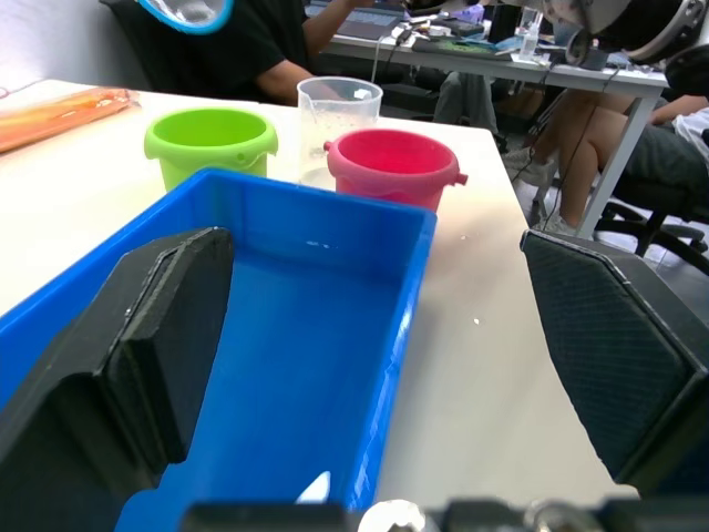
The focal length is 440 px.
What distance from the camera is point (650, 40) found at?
31.3 centimetres

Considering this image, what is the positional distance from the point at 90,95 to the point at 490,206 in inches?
23.16

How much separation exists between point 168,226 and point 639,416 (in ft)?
0.998

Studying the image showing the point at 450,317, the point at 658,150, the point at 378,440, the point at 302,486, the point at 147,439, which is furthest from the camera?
the point at 658,150

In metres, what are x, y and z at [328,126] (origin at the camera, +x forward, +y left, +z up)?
(0.449, 0.023, 0.140)

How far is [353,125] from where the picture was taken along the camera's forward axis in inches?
17.66

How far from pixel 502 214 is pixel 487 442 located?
0.302 metres

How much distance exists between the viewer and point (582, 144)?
4.251 feet

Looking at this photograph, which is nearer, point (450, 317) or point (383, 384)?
point (383, 384)

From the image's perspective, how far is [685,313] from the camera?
0.204 ft

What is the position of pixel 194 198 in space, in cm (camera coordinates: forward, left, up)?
(33.5, 12.0, 5.0)

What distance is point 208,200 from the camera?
0.355m

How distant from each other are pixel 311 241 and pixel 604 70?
3.433 feet

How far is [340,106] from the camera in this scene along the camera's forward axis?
436 millimetres

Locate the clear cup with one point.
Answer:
(338,116)

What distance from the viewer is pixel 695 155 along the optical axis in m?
1.211

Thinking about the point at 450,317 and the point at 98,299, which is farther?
the point at 450,317

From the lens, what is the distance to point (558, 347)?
0.280ft
